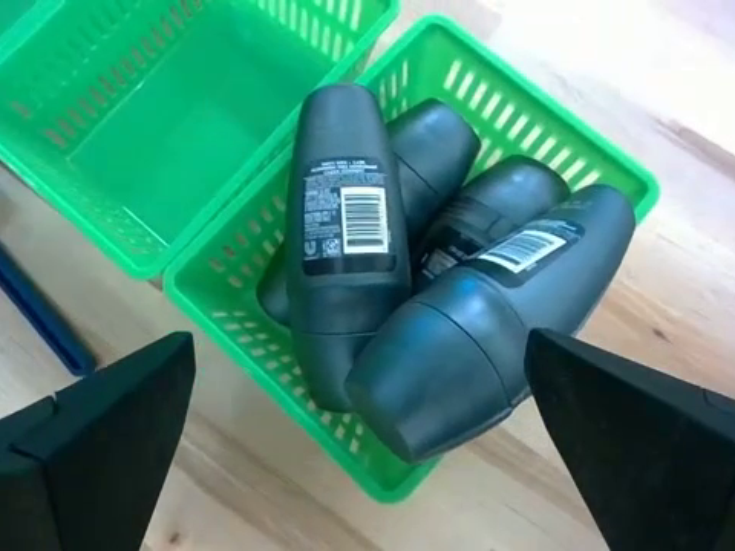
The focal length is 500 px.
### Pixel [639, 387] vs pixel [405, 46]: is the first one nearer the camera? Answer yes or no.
yes

